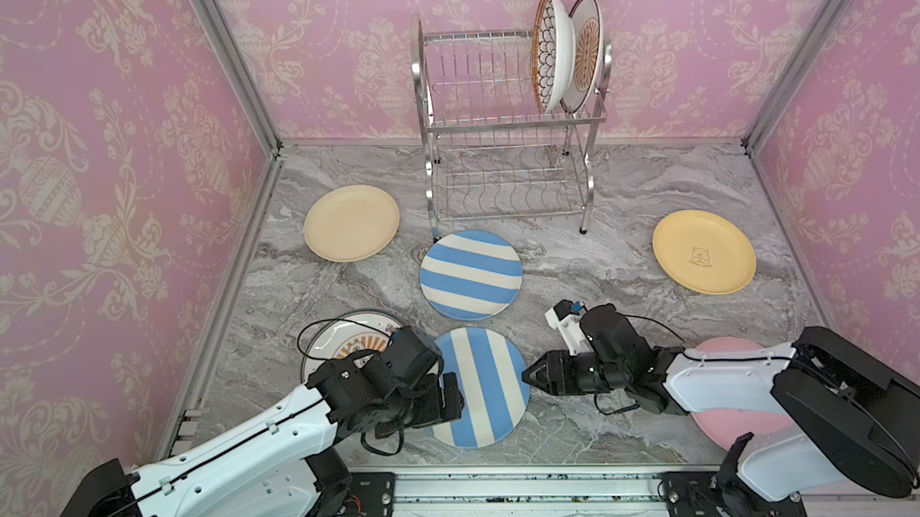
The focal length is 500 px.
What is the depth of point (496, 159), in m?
1.21
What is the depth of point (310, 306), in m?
0.96
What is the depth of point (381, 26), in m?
1.03
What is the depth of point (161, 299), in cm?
86.3
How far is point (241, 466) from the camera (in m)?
0.48
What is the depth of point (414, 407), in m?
0.70
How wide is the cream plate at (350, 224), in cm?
21.1
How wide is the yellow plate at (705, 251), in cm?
20.6
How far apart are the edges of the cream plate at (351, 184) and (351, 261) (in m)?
0.19
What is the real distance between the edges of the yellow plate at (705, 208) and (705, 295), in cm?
20.2
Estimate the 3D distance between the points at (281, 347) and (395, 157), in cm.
49.7
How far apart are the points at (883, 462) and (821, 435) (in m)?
0.05
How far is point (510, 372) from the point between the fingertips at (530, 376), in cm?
3.5
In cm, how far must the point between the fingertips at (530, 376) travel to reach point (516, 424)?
7.9
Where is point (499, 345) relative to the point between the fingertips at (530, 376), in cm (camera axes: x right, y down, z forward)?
-5.2, -3.7, 5.3
